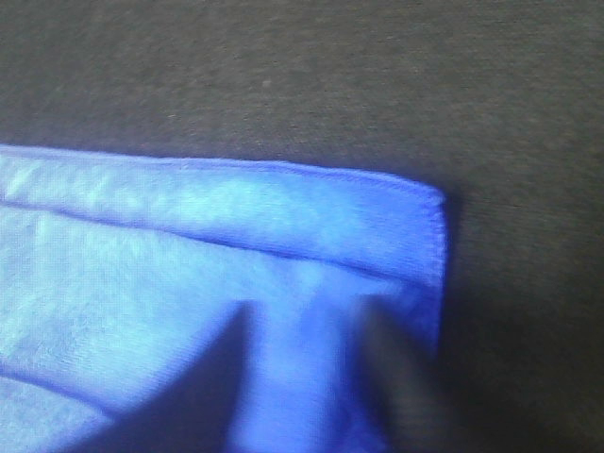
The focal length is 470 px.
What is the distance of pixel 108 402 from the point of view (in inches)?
7.48

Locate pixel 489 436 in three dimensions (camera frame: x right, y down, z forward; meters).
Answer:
(0.024, 0.029, 0.062)

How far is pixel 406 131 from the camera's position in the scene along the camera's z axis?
0.178 meters

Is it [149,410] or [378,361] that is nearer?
[149,410]

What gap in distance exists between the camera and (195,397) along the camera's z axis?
7.6 cm

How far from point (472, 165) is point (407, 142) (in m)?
0.025

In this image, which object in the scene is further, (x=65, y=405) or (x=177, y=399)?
(x=65, y=405)

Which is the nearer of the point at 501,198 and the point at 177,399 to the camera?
the point at 177,399

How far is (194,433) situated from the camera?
7.1cm

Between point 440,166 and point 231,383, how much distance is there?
0.354ft

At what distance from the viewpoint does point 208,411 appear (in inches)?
3.14

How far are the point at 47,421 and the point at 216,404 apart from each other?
0.155 m

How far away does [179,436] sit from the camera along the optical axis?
0.065m

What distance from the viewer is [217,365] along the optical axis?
8.9cm

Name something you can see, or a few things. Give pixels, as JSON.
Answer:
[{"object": "towel", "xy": [190, 245]}]

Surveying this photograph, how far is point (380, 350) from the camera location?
0.343 ft

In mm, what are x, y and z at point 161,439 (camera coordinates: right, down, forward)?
(-19, 31, 64)
